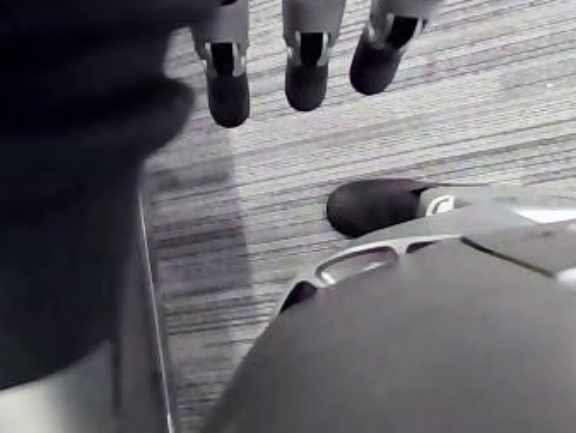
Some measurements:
1. dist the point at column 197, row 315 to the point at column 506, row 243 (millimetres)?
The vector from the point at column 197, row 315 to the point at column 506, row 243 has a length of 527mm.
2. distance from camera to the point at column 417, row 372 (millimetres)?
From the look of it, the point at column 417, row 372 is 105mm from the camera.
3. The point at column 506, row 243: less than 100mm from camera? (Y/N)
N
4. What's the depth of the point at column 103, row 254 in this frame (millimetres)?
The point at column 103, row 254 lies at roughly 69mm from the camera.
